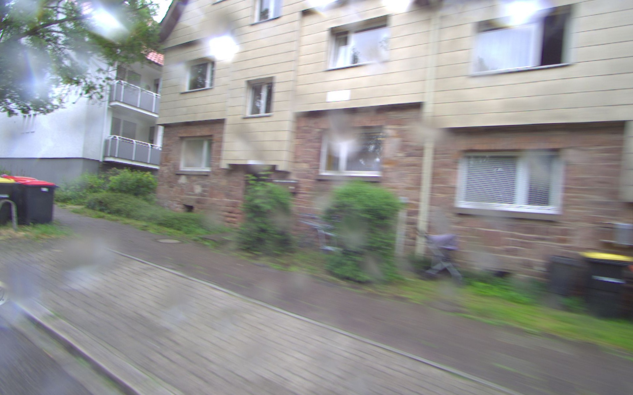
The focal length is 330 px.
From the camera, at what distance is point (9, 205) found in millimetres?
6666

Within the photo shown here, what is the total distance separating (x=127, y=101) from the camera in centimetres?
1618

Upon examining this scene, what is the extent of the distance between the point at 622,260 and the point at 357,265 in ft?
13.7

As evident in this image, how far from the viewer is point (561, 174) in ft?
20.5

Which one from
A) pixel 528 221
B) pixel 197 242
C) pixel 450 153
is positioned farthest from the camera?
pixel 197 242

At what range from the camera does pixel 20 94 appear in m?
8.11

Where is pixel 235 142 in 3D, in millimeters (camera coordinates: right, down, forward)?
(-2545, -1883, 9992)

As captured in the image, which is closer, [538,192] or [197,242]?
[538,192]

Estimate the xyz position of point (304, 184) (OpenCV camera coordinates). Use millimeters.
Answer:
(-382, -592, 9008)

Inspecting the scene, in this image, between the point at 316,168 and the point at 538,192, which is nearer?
the point at 538,192

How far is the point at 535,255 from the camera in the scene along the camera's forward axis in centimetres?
625

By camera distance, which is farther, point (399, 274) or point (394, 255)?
point (399, 274)

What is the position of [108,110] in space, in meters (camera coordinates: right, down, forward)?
(-10.39, -4.60, 16.19)

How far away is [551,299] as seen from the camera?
5716 millimetres

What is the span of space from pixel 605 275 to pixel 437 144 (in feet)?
12.2

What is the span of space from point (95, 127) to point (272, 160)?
38.4ft

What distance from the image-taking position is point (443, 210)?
280 inches

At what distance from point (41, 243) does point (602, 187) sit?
10.6 meters

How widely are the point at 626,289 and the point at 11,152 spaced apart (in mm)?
28305

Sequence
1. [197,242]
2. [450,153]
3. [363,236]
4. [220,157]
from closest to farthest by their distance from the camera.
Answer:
[363,236]
[450,153]
[197,242]
[220,157]

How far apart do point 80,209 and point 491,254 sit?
13.3 metres

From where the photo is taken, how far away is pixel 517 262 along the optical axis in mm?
6382

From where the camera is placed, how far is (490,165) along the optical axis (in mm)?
6937
